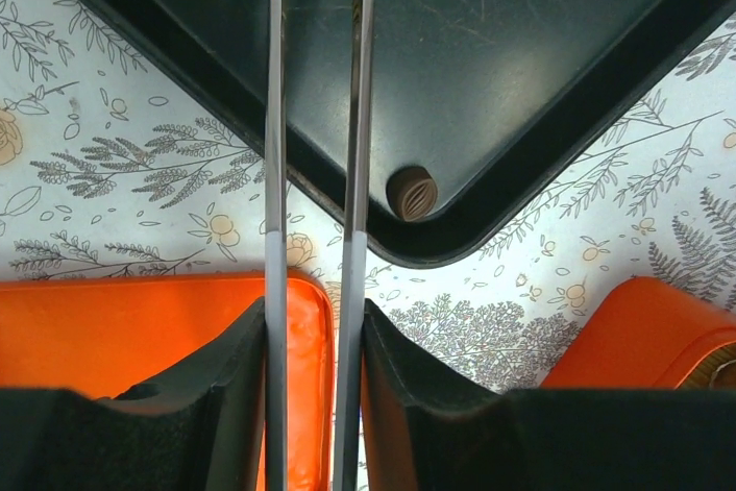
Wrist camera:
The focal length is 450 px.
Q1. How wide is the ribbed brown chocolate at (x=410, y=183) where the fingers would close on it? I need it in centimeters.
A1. around 2.3 cm

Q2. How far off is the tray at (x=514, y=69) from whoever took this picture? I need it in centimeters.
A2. around 20.2 cm

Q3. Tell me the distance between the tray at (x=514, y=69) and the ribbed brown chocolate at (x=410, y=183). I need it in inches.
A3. around 2.7 in

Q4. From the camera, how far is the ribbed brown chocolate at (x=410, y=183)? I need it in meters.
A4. around 0.206 m

